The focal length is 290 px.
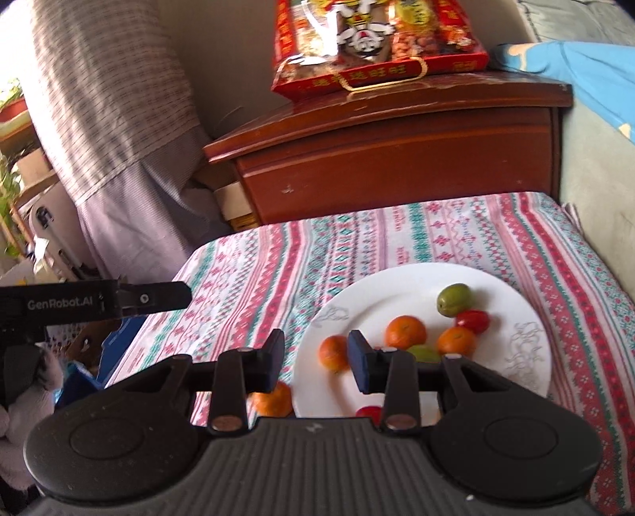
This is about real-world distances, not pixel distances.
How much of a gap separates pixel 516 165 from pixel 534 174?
0.106 ft

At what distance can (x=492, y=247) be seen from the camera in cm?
28.3

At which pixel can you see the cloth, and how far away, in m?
(436, 226), 0.335 m

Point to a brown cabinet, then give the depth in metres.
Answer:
(397, 158), 0.335 metres

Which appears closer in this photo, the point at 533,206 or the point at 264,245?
the point at 533,206

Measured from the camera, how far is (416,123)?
300 mm

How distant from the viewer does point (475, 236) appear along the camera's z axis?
11.93 inches

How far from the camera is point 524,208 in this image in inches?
12.01

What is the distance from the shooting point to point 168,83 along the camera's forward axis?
513 millimetres

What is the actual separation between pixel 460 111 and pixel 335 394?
1.051 ft

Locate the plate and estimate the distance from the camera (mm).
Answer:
(528, 357), 168 mm

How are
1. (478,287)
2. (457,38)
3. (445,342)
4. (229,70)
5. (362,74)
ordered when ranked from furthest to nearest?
(229,70), (362,74), (457,38), (478,287), (445,342)

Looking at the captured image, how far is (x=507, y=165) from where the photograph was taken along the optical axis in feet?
0.983

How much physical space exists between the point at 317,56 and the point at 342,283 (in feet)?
1.354

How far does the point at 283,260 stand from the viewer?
386mm

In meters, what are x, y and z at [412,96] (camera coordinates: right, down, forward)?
(0.108, -0.186, 0.271)

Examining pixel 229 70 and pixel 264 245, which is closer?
pixel 264 245

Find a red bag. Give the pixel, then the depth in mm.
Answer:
(377,47), 394 mm

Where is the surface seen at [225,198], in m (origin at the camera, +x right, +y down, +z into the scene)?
(-0.182, -0.143, 0.582)

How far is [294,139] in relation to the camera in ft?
1.140

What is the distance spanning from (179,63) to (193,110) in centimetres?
17.9
